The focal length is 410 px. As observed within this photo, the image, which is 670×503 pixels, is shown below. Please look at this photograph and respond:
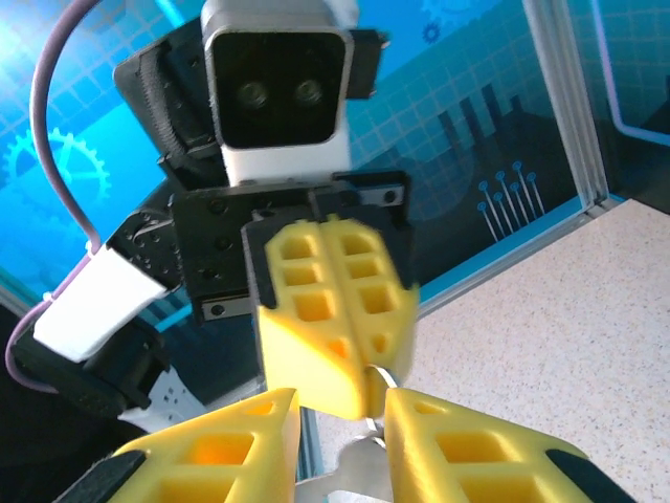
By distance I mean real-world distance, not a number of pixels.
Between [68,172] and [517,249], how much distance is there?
83.2cm

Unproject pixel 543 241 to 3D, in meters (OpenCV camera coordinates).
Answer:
(0.412, -0.028, 0.809)

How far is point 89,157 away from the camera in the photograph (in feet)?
2.161

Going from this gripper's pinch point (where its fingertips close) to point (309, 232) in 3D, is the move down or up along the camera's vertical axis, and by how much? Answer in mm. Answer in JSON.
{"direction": "up", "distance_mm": 43}

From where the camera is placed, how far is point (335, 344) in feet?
0.372

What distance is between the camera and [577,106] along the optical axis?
722 millimetres

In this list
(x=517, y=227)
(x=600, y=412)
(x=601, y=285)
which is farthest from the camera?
(x=517, y=227)

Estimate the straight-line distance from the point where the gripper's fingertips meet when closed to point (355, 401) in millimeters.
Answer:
16

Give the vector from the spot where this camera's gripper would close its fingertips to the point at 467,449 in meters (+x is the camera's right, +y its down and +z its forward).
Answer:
(0.022, -0.001, -0.022)

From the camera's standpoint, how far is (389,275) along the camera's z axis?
0.131 metres

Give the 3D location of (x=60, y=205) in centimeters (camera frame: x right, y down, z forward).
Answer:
(-46.7, -8.4, 68.6)

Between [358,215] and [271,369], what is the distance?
0.061 metres

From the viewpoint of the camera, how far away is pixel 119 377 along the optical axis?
41.3cm

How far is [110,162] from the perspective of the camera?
0.667 metres

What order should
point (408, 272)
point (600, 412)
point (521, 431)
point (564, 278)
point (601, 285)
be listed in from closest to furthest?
point (521, 431)
point (408, 272)
point (600, 412)
point (601, 285)
point (564, 278)

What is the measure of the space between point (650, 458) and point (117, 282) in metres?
0.576

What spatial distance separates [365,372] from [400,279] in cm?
3.4

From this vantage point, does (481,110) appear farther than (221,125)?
Yes

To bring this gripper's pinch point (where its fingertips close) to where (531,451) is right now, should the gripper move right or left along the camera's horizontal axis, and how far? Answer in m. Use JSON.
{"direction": "right", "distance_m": 0.028}

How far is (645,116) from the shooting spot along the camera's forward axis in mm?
613

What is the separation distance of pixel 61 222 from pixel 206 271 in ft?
2.233

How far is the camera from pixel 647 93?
58.5 cm

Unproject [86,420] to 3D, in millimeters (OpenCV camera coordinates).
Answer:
(-393, 259, 636)

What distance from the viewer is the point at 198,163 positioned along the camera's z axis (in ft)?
0.754

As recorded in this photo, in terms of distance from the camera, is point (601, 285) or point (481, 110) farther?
point (481, 110)

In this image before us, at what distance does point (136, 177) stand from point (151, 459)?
715mm

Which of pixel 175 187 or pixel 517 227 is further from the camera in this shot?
pixel 517 227
